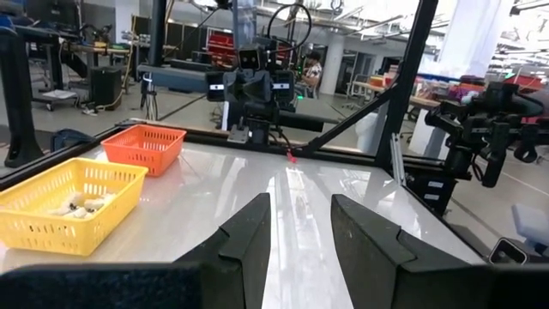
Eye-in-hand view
**how far ahead along the gripper direction is the yellow basket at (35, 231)
In millimetres, please.**
The yellow basket: 144 mm.

**Which way, up or down in the wrist camera picture, should the jaws move so they point straight at the yellow basket?**
Down from the camera's view.

**Camera view: the yellow basket left or right of the gripper?**
The yellow basket? left.

